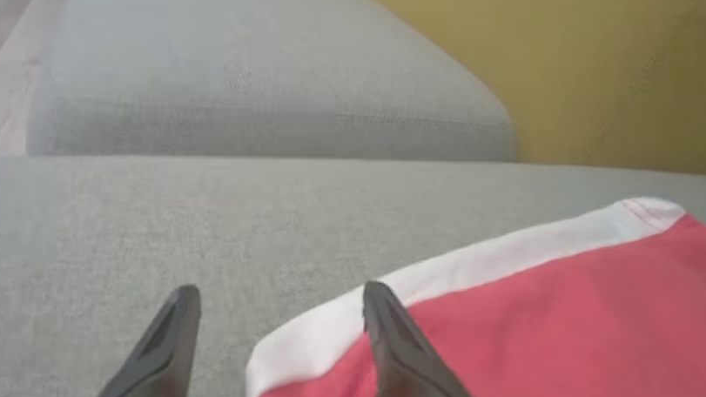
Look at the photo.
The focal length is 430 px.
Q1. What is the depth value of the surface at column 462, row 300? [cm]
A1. About 16.7 cm.

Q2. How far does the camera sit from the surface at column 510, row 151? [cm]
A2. Roughly 59.0 cm.

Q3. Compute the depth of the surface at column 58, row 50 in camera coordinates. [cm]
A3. About 40.6 cm from the camera.

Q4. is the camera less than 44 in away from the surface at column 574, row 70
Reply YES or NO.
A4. YES.

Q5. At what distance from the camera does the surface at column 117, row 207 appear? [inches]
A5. 7.5 in.

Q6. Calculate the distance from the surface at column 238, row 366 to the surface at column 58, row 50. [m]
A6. ~0.430 m

